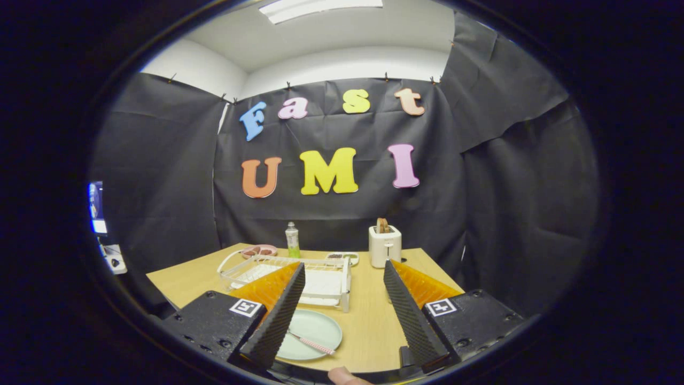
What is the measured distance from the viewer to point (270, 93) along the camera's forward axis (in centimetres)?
112.7

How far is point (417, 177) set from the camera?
99.8cm

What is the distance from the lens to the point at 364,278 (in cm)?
55.7

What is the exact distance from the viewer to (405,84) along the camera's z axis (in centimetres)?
103.4

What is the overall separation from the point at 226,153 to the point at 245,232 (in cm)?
72.1

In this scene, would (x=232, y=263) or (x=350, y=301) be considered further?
(x=232, y=263)

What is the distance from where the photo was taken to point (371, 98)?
3.463ft

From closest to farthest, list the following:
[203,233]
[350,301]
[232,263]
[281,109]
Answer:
1. [350,301]
2. [232,263]
3. [203,233]
4. [281,109]

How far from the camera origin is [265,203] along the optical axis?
3.439ft

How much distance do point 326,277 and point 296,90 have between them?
1483 millimetres

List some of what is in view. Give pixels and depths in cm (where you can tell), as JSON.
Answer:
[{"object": "plate", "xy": [315, 327]}, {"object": "dish rack", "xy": [320, 278], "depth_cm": 54.4}]

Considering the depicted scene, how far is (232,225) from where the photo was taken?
104.3cm

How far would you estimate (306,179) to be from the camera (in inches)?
41.09

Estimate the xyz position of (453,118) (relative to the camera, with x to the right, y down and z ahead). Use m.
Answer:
(0.775, -0.646, 0.941)

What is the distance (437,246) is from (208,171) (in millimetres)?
1759

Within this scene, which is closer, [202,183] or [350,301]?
[350,301]

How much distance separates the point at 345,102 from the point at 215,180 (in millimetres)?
1204

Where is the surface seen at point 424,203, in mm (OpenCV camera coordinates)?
(472, 47, 984)
